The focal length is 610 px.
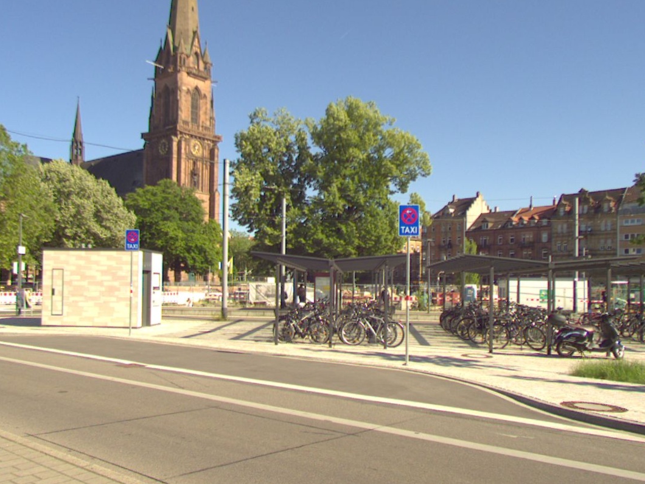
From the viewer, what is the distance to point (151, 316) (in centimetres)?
2331

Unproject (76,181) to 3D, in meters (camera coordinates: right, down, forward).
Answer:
(-29.55, -7.07, 71.82)

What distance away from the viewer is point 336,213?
188 ft

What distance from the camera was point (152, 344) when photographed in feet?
53.7

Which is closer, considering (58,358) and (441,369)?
(441,369)

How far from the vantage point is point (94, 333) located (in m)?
19.9

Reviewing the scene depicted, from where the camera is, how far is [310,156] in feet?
218

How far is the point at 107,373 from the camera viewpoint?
1076 centimetres

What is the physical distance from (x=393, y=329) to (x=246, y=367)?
6326 mm

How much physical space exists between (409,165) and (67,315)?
48.6m

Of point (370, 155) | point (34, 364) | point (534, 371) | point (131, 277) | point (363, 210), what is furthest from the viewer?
point (363, 210)

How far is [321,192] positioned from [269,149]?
8.95 metres

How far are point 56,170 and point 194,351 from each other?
213ft

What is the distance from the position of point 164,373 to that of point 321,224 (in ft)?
169

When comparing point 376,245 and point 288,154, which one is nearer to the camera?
point 376,245

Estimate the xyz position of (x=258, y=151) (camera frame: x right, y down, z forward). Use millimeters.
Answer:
(-6824, -9235, 64083)

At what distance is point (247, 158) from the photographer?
209ft

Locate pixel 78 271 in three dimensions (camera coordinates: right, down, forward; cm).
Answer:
(-897, 107, 2184)

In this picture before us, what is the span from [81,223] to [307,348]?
63352 millimetres

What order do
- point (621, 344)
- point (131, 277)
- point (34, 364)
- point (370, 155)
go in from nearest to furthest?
point (34, 364)
point (621, 344)
point (131, 277)
point (370, 155)

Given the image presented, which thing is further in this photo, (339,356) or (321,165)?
(321,165)

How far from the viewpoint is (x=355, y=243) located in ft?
188

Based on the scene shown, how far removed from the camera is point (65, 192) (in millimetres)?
70924
